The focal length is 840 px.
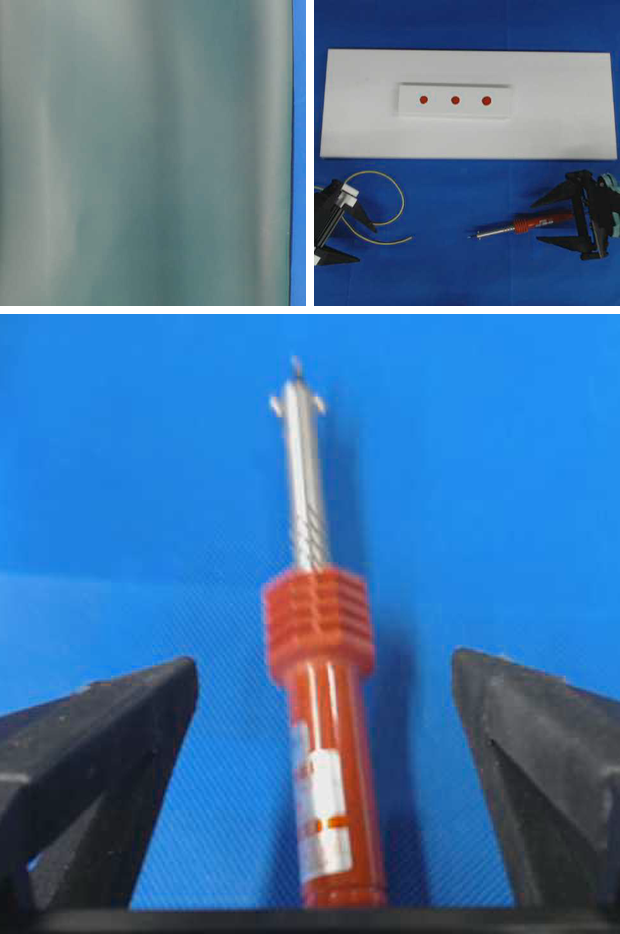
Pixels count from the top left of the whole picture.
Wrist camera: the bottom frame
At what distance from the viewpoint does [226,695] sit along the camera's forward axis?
201 mm

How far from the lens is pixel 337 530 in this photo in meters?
0.23

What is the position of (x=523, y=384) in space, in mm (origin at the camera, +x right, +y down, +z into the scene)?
(64, -72, 251)

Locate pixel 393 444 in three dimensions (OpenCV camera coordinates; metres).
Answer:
(0.024, -0.052, 0.243)

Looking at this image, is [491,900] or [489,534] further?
[489,534]

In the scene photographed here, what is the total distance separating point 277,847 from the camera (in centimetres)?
17.8

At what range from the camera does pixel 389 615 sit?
208 millimetres

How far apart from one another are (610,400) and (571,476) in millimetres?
33

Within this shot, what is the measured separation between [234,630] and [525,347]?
0.13 meters

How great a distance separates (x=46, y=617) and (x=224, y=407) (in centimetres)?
8.7

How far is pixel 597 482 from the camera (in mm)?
225

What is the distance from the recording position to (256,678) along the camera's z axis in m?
0.20

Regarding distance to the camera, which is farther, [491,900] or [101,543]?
[101,543]

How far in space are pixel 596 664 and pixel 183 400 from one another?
0.496 ft

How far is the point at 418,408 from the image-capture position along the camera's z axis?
250 mm

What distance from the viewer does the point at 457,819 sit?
0.18m
